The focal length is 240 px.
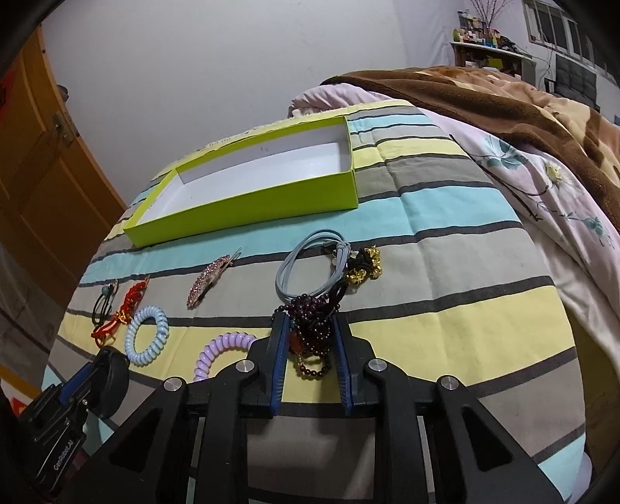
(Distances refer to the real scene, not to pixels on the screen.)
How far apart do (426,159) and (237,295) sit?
0.207m

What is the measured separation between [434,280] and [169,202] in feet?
1.144

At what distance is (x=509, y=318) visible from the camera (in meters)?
0.092

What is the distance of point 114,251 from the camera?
27.5cm

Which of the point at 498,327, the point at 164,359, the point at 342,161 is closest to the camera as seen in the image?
the point at 498,327

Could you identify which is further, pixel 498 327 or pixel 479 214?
pixel 479 214

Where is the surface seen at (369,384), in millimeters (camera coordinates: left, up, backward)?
(-21, -42, -71)

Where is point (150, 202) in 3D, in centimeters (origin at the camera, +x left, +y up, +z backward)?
(22.3, 8.2, -27.8)

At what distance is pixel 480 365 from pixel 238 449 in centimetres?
11.0

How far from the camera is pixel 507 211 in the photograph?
13.5 cm

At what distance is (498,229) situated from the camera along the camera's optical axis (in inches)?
5.05

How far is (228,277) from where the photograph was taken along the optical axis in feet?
0.565

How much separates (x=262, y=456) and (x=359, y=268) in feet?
0.378

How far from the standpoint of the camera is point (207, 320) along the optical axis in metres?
0.152

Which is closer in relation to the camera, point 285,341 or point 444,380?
point 444,380

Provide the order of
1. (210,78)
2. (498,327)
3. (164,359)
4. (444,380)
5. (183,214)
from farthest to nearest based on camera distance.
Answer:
(210,78) → (183,214) → (164,359) → (498,327) → (444,380)

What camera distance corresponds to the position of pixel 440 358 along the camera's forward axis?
97 millimetres

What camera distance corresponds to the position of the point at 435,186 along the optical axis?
0.171m

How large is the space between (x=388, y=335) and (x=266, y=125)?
0.447 metres

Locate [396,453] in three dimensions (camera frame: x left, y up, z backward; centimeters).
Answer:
(-2.2, -4.7, -4.1)

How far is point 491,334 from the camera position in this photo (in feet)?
0.302

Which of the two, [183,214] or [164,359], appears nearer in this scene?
[164,359]

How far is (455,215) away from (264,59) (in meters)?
1.344
